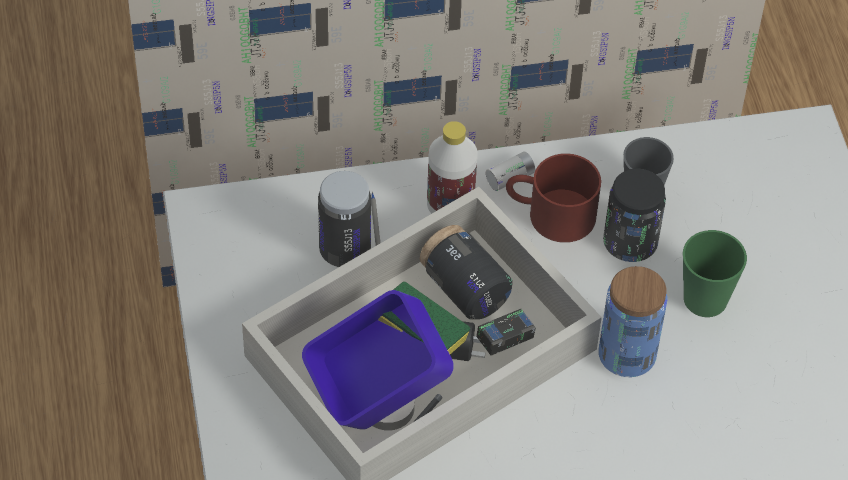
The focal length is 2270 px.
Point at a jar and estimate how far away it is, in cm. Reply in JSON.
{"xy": [634, 215], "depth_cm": 297.3}
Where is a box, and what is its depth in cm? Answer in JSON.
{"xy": [505, 332], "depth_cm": 291.3}
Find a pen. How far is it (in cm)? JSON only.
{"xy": [375, 220], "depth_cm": 307.9}
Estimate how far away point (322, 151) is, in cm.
361.9
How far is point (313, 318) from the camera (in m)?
2.970
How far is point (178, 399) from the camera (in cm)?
370.4
